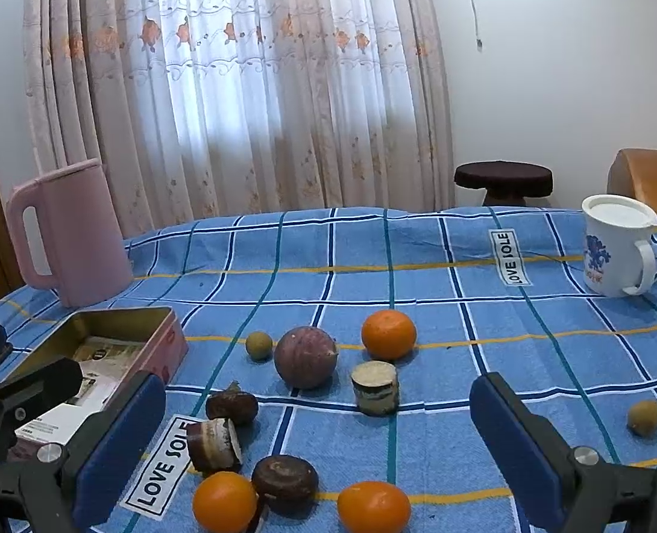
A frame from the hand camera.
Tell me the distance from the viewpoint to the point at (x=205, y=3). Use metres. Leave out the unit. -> 1.096
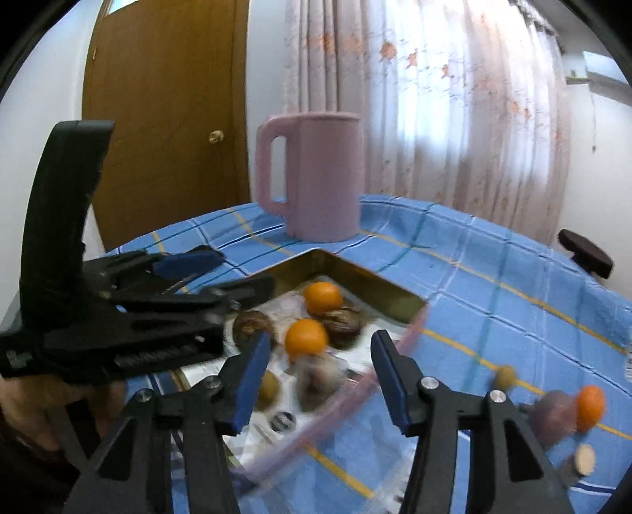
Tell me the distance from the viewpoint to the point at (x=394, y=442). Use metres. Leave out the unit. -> 0.132
